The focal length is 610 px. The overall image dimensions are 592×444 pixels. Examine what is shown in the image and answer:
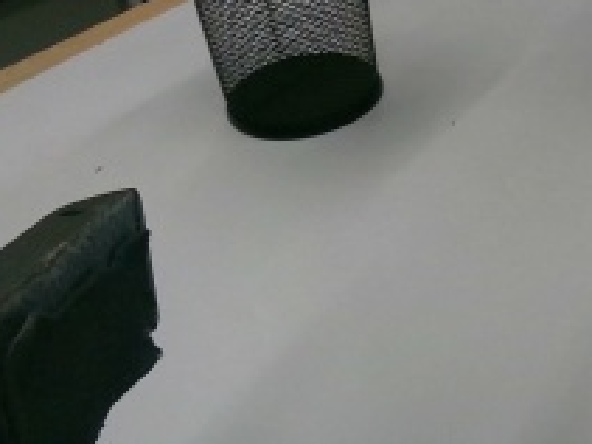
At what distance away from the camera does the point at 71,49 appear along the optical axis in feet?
1.68

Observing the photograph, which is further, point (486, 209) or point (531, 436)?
point (486, 209)

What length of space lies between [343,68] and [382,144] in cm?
4.2

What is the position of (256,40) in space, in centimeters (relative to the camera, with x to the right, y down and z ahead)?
(-1.7, -8.2, 28.3)

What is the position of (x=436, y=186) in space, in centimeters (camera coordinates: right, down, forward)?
(5.8, -1.4, 24.6)

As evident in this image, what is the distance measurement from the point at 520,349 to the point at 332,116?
158 mm

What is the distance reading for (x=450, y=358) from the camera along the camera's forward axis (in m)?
0.18

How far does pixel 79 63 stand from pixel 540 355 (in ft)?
1.23

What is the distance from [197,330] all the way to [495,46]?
0.23 meters

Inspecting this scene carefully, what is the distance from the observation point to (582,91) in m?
0.28

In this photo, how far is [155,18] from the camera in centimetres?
48.6

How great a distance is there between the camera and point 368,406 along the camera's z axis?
6.74 inches

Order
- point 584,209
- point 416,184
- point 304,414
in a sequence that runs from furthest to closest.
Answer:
point 416,184
point 584,209
point 304,414

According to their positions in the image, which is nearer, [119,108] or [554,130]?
[554,130]

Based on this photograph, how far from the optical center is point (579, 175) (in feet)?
0.76

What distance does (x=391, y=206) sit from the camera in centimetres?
24.1

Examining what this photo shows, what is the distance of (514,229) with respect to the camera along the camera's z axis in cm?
21.6

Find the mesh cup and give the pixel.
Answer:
[281, 26]
